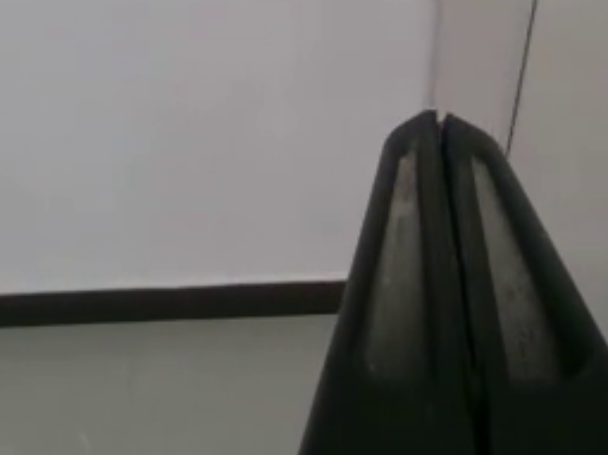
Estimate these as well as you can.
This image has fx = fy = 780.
Guess how far the point at (96, 399) is from the lens. Answer: around 1167 millimetres
Which lies at a shorter distance from the camera: the point at (304, 72) or the point at (158, 294)? Answer: the point at (304, 72)
Give the depth of the point at (156, 17) relative to the camera. Answer: around 849 millimetres
